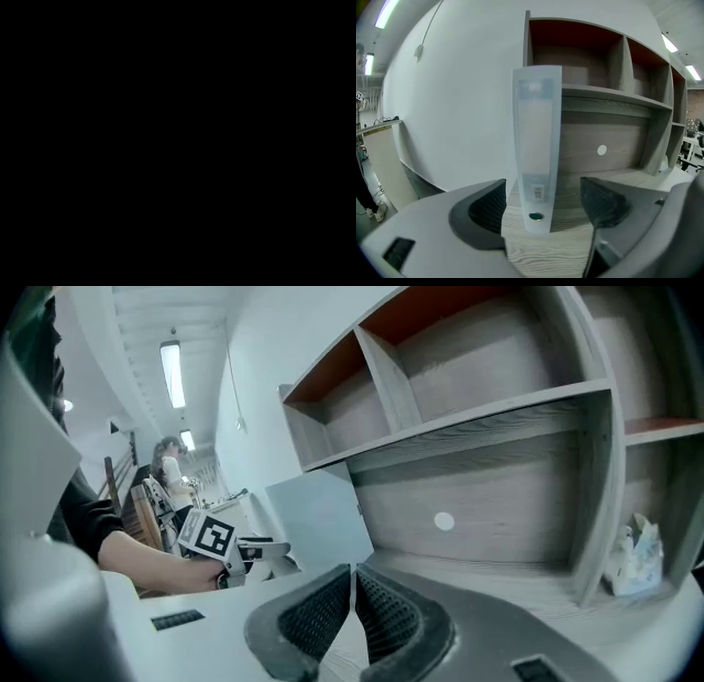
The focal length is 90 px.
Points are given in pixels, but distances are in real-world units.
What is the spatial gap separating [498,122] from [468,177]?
0.421 metres

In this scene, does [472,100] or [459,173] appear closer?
[472,100]

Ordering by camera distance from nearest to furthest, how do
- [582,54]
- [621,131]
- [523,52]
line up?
[523,52] < [582,54] < [621,131]

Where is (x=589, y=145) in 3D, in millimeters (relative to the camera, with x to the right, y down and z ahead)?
(257, 30, 361)

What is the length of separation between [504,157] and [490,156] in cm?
7.8

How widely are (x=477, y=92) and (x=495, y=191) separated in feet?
1.472

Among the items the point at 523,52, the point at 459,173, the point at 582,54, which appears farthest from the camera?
the point at 459,173

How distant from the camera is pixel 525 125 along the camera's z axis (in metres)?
0.110

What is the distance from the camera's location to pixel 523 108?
0.343 ft

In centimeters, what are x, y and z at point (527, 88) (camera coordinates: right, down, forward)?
(-0.3, -5.6, 9.7)

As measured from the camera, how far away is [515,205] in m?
0.267

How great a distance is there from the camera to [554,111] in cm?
9.8

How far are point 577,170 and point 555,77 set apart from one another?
428 mm

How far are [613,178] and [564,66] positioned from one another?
1.729ft

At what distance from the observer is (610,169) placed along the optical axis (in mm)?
373

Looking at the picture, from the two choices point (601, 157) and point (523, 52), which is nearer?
point (523, 52)

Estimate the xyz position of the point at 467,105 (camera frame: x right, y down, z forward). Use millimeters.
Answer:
(-306, -155, 403)

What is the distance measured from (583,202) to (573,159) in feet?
1.136

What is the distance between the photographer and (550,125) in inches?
4.08

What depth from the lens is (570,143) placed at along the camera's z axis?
371 mm

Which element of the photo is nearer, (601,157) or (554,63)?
(554,63)

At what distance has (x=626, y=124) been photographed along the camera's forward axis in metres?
0.303

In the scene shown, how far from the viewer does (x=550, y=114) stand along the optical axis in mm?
101
